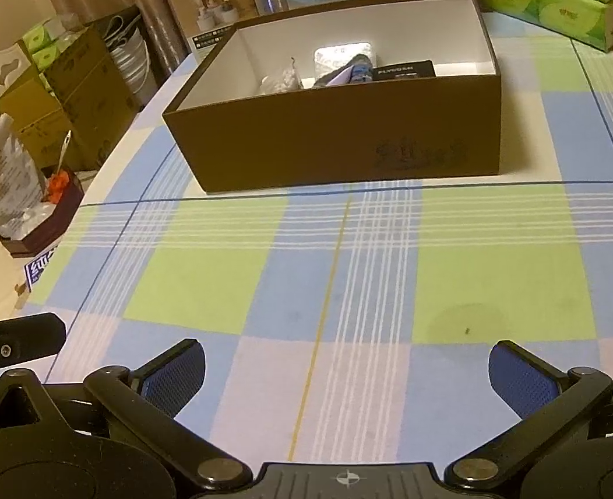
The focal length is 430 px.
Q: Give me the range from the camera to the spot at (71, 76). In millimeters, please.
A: That's 1143 mm.
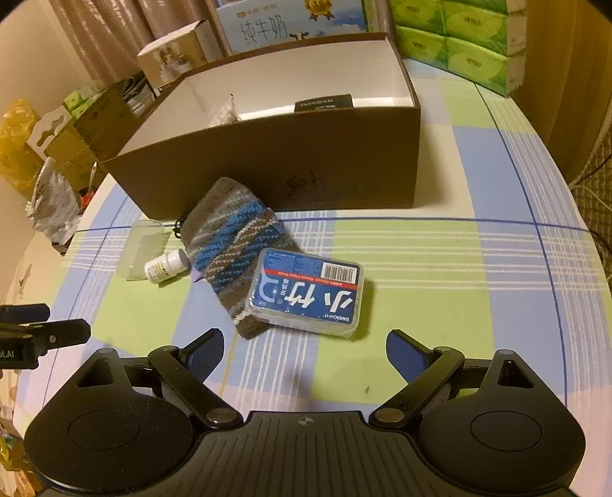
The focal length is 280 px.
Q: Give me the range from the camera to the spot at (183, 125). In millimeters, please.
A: That's 400 mm.
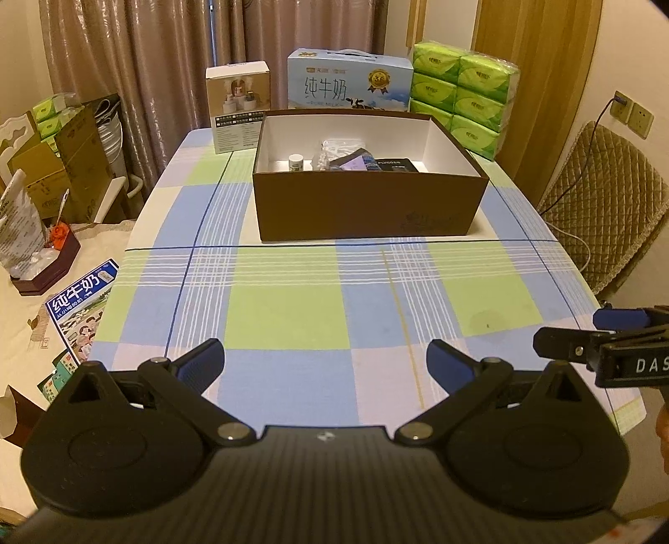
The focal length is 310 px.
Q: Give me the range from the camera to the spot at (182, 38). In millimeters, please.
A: That's 1072 mm.
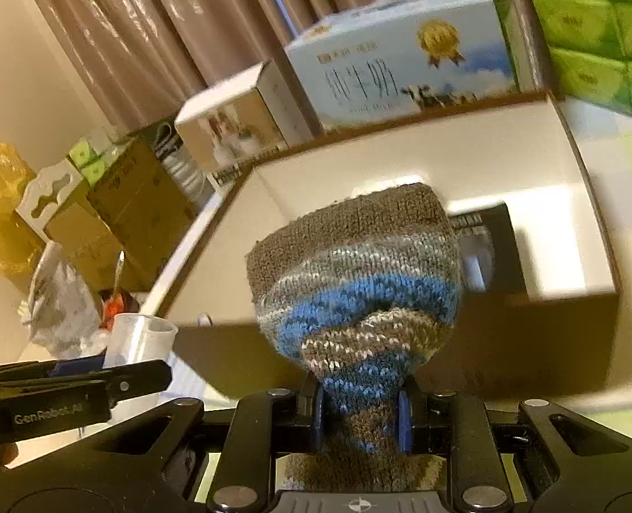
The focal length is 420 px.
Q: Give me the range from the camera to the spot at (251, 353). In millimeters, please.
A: That's 304 mm.
